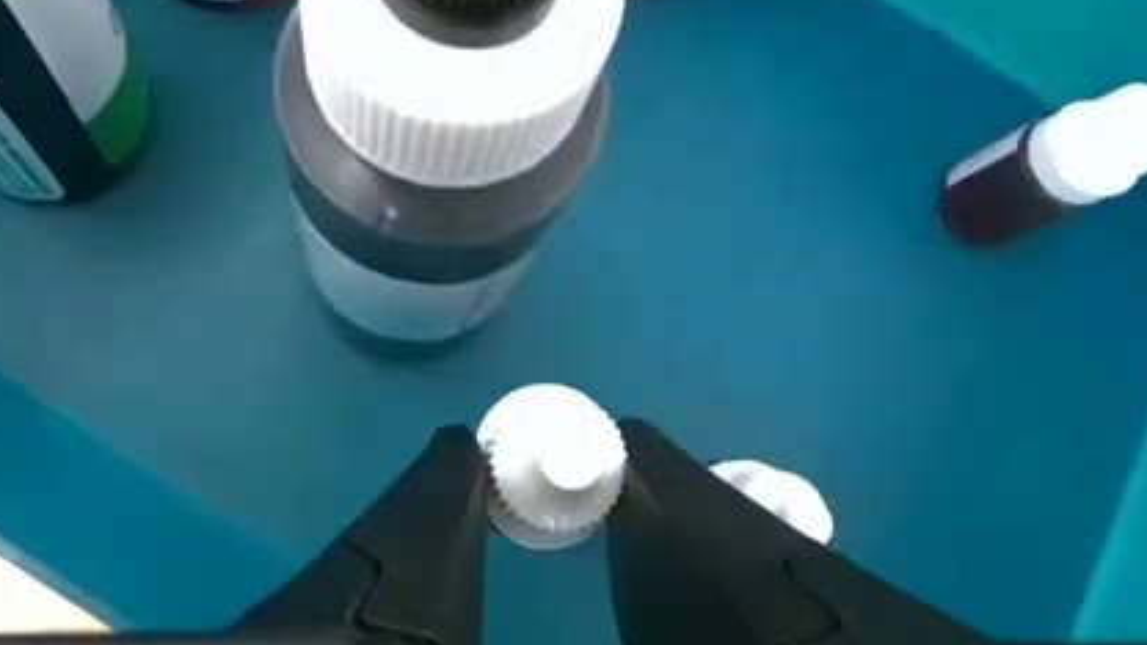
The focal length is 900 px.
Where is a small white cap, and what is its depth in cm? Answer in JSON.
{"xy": [547, 467], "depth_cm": 9.5}
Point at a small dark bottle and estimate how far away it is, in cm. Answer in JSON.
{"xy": [1076, 161], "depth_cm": 15.4}
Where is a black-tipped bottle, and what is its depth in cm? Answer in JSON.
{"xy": [453, 114], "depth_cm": 7.3}
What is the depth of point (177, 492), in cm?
15.4
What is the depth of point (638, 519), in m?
0.085
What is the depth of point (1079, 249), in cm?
19.4
